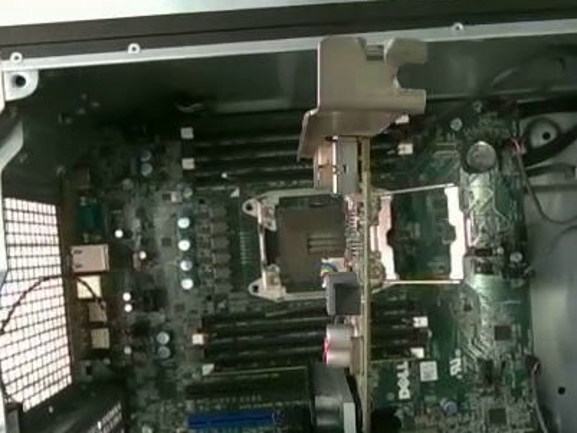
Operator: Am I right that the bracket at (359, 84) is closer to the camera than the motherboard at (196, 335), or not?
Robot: Yes.
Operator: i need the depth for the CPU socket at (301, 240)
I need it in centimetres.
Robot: 38.9
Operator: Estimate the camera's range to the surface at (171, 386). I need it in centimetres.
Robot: 38.8
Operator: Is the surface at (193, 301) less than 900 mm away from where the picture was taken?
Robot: Yes.
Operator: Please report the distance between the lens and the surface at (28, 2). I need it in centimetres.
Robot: 41.9
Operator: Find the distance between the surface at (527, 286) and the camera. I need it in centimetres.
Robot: 38.8
